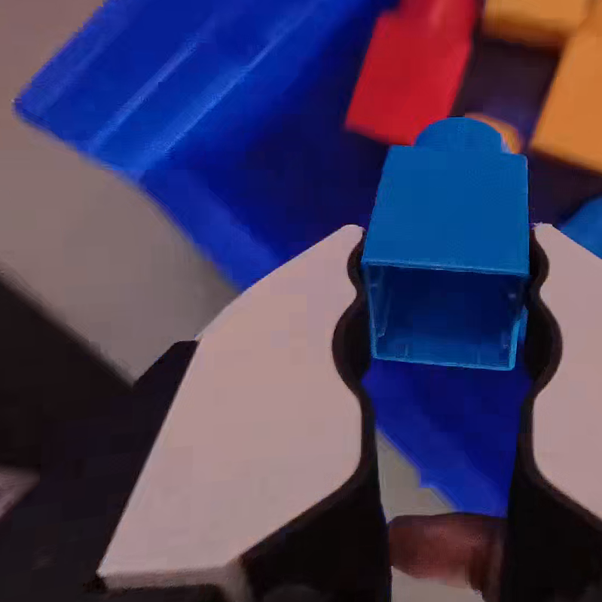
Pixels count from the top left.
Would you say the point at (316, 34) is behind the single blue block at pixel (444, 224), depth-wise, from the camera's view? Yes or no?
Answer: Yes
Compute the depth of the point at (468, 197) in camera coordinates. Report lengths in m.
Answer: About 0.116 metres
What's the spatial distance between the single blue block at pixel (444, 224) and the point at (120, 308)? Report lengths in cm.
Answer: About 18.7 centimetres
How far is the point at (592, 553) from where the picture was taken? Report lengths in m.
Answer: About 0.063 metres
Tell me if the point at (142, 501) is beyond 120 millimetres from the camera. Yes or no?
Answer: No
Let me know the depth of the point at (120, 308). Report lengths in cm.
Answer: About 27.3 centimetres
